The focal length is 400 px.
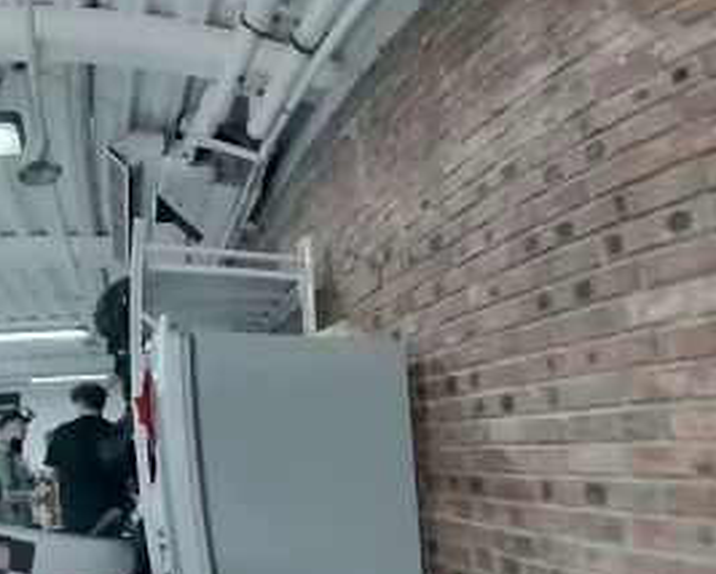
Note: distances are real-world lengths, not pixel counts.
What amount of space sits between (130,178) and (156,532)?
66.71 inches

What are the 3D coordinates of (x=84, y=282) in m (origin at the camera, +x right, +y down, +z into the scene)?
(-2.455, -0.178, 3.489)

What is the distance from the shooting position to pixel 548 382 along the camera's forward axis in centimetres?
68.5

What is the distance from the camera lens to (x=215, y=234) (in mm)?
2518

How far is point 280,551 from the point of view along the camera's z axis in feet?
2.18

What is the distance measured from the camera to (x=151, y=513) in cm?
98.1

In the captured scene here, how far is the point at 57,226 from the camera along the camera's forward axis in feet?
8.99

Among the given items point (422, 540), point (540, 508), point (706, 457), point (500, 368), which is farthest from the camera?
point (422, 540)

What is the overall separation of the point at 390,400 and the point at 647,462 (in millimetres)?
562

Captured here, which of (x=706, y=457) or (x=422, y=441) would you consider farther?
(x=422, y=441)

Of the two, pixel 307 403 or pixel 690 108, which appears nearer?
pixel 690 108

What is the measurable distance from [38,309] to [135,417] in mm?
3882

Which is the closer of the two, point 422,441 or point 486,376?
point 486,376

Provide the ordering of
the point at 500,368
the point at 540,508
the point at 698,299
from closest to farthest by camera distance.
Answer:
1. the point at 698,299
2. the point at 540,508
3. the point at 500,368

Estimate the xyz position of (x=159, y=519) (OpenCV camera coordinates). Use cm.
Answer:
(-59.5, 61.7, 98.0)

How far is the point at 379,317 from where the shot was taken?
122.2cm

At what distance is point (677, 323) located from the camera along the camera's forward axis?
0.51 metres

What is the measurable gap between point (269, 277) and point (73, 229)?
2.25 meters

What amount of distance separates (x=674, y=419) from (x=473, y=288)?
0.51 metres

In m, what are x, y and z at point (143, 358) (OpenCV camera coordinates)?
(-0.638, 0.177, 1.149)

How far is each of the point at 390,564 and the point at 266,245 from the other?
1862mm

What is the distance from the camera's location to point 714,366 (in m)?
0.44

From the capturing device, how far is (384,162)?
1309mm
